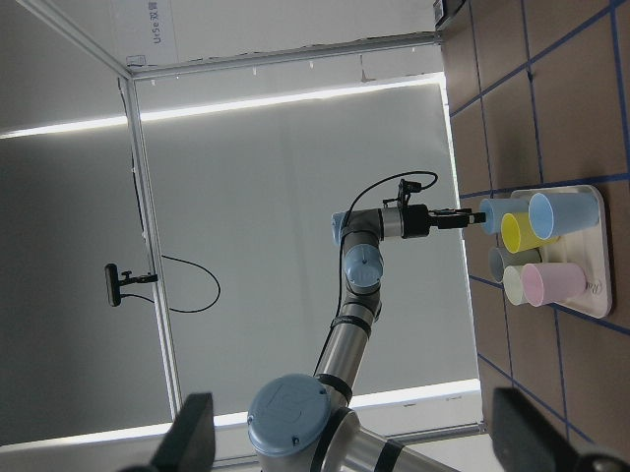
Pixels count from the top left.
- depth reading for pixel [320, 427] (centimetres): 58
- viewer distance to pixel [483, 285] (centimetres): 126
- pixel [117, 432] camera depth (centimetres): 247
